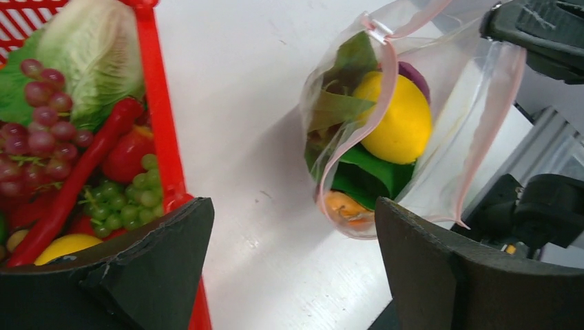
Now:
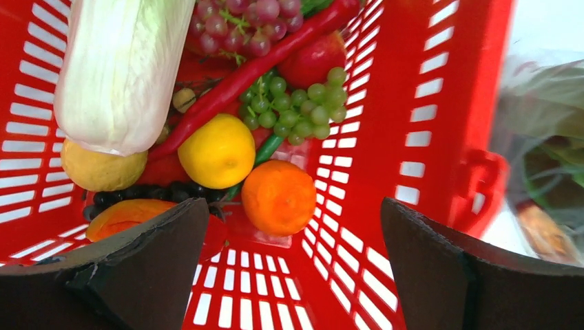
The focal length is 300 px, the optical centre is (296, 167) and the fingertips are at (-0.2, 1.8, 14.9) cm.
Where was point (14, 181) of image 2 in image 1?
out of view
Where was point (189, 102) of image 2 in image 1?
[23, 241]
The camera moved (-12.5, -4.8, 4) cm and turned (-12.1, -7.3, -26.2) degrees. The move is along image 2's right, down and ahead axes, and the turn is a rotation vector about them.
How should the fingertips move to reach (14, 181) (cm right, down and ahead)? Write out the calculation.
Same point in image 1: out of view, so can't triangulate
Depth ≈ 24.9 cm
Right of the camera ≈ -23.8 cm
Down from the camera ≈ 1.2 cm
Offset = (right, down, depth) - fingertips = (-23.8, 1.2, 24.9) - (-0.2, 1.8, 14.9) = (-23.6, -0.6, 10.0) cm
Between the fingers? no
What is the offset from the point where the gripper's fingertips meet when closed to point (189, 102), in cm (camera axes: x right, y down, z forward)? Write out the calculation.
Same point in image 1: (23, 241)
Lens distortion: small
Without the rotation = (23, 241) rotated by (12.1, 7.3, 26.2) degrees = (92, 66)
Disparity in x = 92 - 189 = -97 px
Pixels from centre = 92 - 296 = -204 px
Depth = (focal length · move right - pixels from centre · move ahead) / disparity = (300 · (-12.5) - (-204) · 4) / (-97) = (-3750 - (-816)) / (-97) = -2934 / (-97) = 30.2 cm
Right of the camera = (x - centre x) · depth / focal length = (189 - 296) · 30.2 / 300 = -10.8 cm
Down from the camera = (y - centre y) · depth / focal length = (102 - 167) · 30.2 / 300 = -6.5 cm
Offset = (right, down, depth) - fingertips = (-10.8, -6.5, 30.2) - (-0.2, 1.8, 14.9) = (-10.6, -8.3, 15.3) cm
Between the fingers? no
